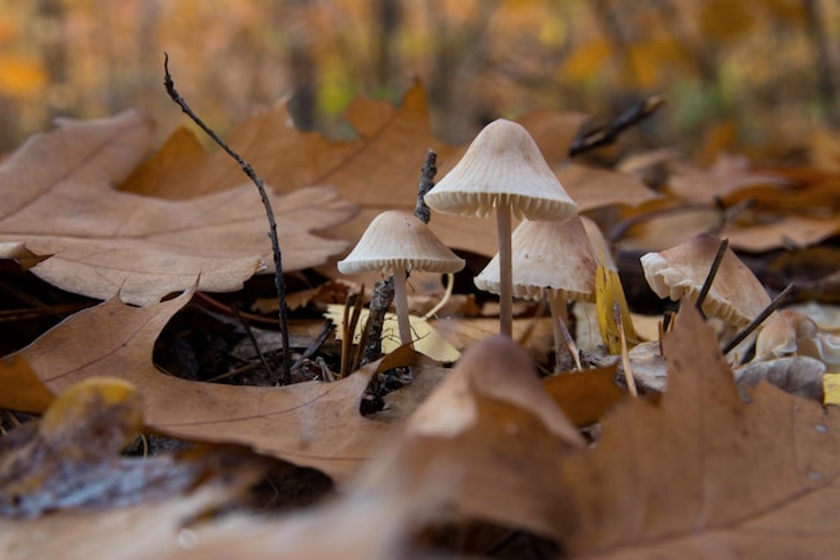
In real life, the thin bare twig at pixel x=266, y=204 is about 3.4 in long.
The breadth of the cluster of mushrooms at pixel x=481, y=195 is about 2.4 in.
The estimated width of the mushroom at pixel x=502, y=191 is 1.3 in.
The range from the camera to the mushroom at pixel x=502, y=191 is 10.8 in.
